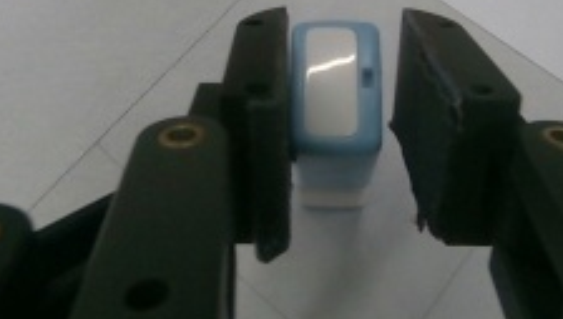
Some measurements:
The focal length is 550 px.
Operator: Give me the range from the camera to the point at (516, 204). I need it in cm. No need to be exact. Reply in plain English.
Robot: The distance from the camera to the point at (516, 204) is 8 cm.
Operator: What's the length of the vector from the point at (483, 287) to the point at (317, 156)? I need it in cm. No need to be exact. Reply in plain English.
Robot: As the crow flies, the point at (483, 287) to the point at (317, 156) is 6 cm.
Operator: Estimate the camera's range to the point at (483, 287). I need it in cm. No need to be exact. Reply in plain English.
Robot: The range from the camera to the point at (483, 287) is 13 cm.
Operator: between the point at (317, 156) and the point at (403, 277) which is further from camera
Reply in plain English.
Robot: In terms of distance to the camera, between the point at (317, 156) and the point at (403, 277) the larger belongs to the point at (403, 277).
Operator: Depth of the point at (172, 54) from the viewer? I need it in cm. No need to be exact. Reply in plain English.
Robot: Seen from the camera, the point at (172, 54) lies at a depth of 15 cm.
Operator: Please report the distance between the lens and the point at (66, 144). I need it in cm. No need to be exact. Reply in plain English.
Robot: The point at (66, 144) lies at roughly 15 cm from the camera.
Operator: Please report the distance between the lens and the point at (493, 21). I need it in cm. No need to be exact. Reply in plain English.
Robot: In this image, the depth of the point at (493, 21) is roughly 15 cm.
